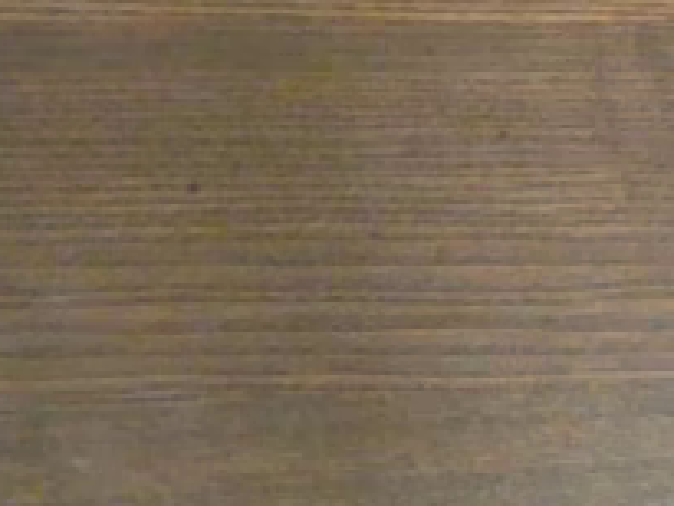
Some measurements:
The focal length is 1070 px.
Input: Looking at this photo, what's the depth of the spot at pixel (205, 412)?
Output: Approximately 30.8 centimeters
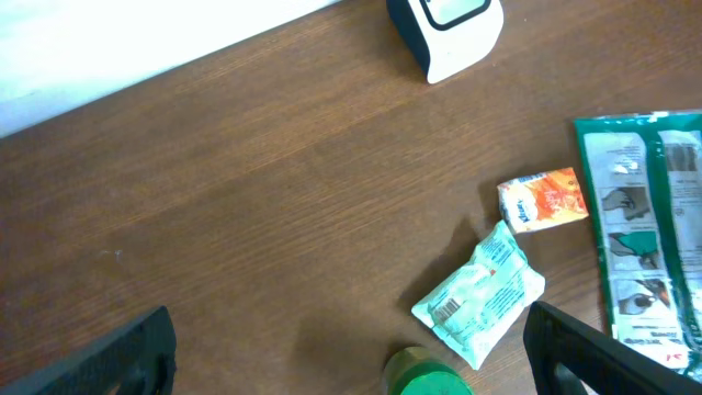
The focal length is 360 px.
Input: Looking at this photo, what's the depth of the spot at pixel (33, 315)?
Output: Approximately 35.5 centimeters
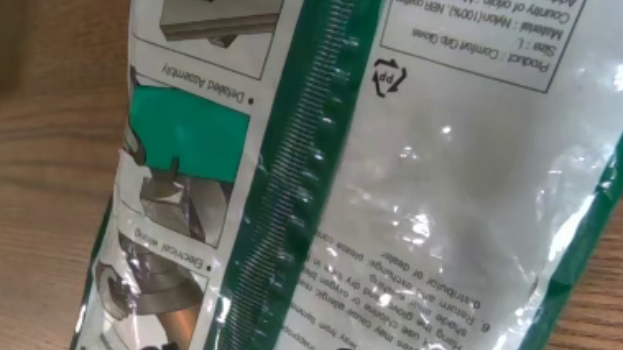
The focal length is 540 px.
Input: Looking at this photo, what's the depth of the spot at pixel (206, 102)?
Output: Approximately 13.6 centimeters
